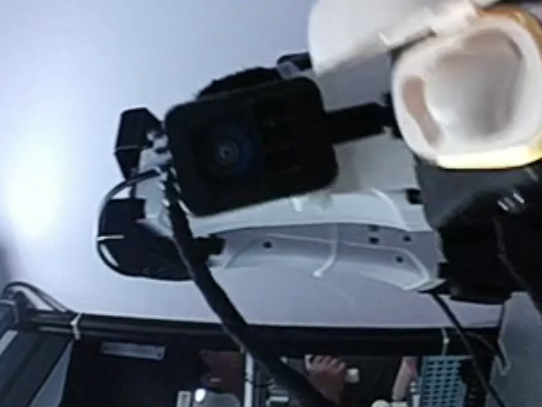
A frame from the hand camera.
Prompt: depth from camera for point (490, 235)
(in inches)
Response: About 7.3 in.

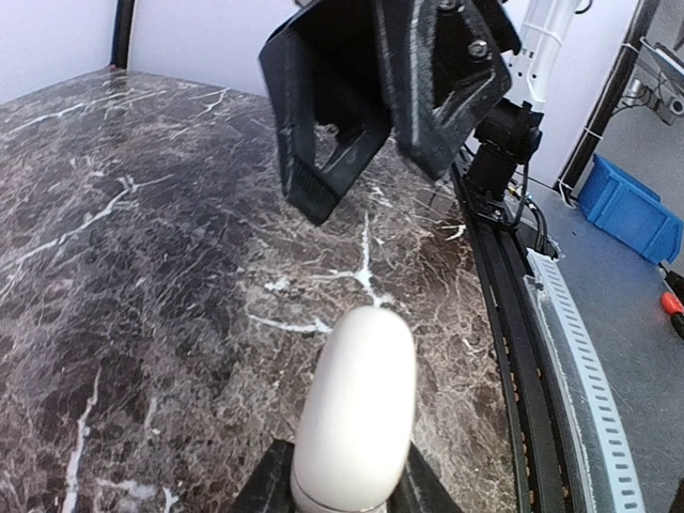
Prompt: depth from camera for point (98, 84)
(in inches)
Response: About 19.6 in.

